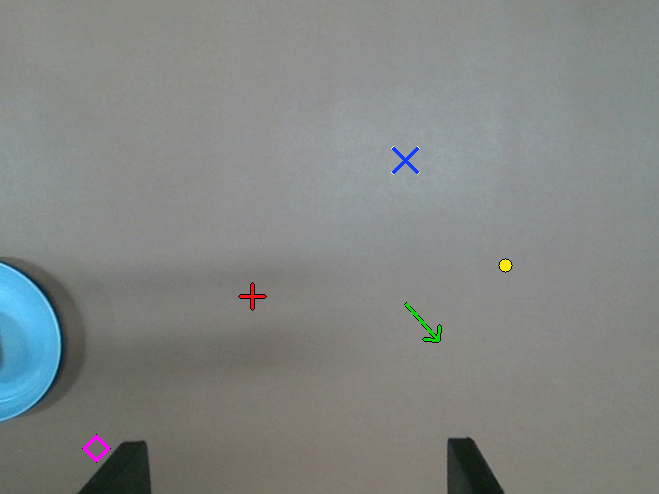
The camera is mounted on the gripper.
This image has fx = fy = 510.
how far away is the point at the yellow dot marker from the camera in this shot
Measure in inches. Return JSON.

{"answer_in": 23.7}

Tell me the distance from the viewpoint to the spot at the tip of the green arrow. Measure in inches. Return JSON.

{"answer_in": 23.9}

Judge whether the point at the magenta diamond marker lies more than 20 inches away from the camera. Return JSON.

{"answer": true}

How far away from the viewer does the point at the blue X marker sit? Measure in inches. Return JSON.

{"answer_in": 23.3}

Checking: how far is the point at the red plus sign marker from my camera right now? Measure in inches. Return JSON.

{"answer_in": 23.7}

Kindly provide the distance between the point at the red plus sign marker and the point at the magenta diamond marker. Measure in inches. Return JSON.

{"answer_in": 10.8}

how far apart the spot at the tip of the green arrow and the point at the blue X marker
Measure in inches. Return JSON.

{"answer_in": 8.6}

